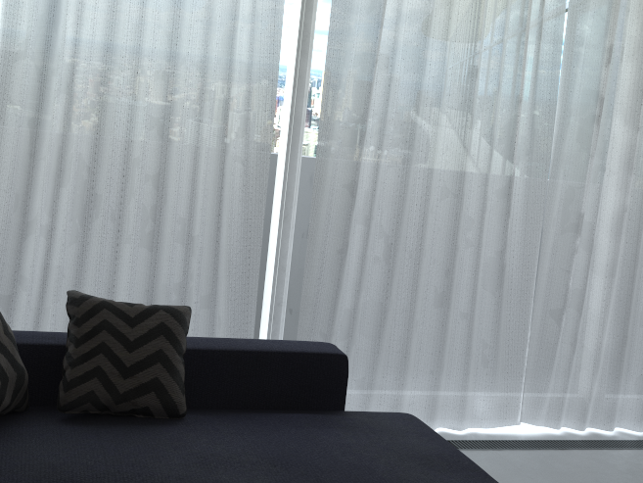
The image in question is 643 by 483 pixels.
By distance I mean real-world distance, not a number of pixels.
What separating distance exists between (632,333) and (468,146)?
1.31 metres

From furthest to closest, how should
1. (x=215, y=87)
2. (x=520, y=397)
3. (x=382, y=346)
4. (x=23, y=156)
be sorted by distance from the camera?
1. (x=520, y=397)
2. (x=382, y=346)
3. (x=215, y=87)
4. (x=23, y=156)

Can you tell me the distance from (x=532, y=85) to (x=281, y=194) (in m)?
1.22

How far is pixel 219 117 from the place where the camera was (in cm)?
347

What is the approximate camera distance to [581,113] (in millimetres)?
3980

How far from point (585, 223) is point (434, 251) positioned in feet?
2.53

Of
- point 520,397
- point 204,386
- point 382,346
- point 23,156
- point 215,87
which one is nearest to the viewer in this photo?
point 204,386

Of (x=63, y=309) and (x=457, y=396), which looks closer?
(x=63, y=309)

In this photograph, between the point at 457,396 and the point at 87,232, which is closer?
the point at 87,232

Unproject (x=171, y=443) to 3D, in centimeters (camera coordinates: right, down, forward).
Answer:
(-43, 57, 248)

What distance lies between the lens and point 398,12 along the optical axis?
3599 mm

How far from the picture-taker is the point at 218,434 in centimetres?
261

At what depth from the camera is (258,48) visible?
11.5 feet

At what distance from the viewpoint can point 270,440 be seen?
2624mm

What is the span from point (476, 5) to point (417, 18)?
268 mm

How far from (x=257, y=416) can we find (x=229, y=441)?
0.99 feet

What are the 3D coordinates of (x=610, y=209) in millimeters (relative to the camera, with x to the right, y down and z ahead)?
(1345, -153, 4094)

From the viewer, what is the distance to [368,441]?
109 inches

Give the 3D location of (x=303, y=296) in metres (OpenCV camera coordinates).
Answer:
(-0.08, 0.23, 3.65)

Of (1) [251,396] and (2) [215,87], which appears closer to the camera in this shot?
(1) [251,396]

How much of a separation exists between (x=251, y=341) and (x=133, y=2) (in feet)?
4.61

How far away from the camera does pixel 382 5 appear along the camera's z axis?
3.52 metres

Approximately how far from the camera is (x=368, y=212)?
12.1ft
